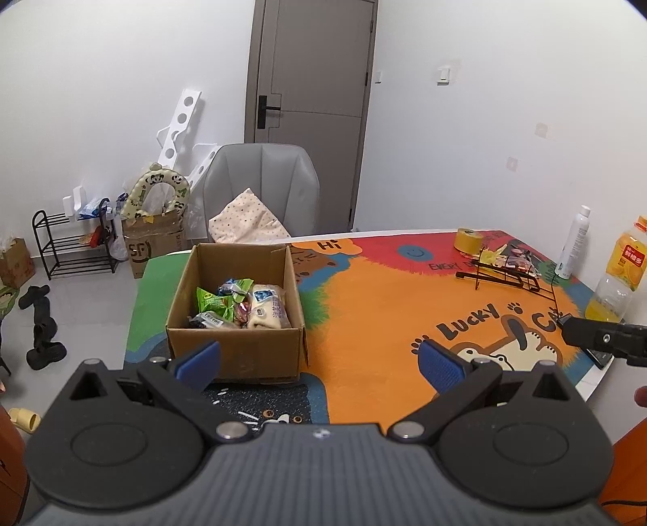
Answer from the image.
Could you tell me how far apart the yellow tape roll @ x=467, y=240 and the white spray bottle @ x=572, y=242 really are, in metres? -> Roughly 0.361 metres
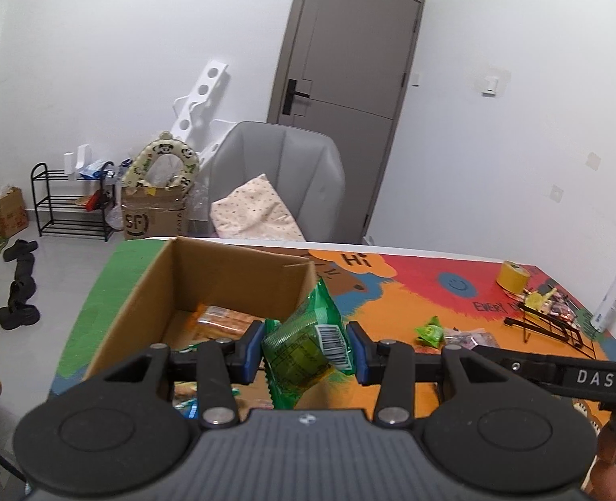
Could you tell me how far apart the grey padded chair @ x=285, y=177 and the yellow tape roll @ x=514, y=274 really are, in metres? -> Roughly 0.814 metres
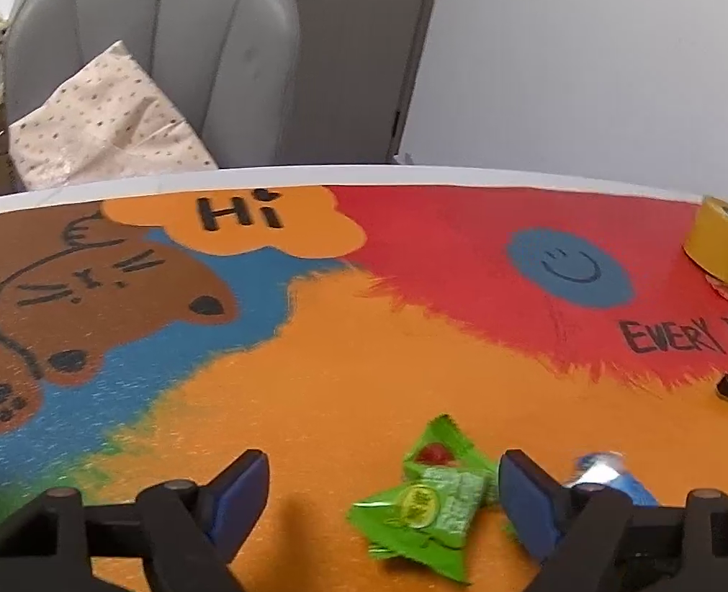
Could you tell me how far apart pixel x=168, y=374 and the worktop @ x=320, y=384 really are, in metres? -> Roughly 0.066 metres
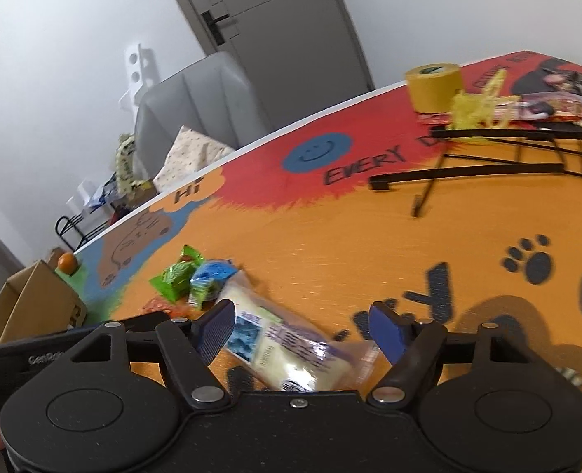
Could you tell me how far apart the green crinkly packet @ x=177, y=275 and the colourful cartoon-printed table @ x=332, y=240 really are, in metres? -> Roughly 0.149 metres
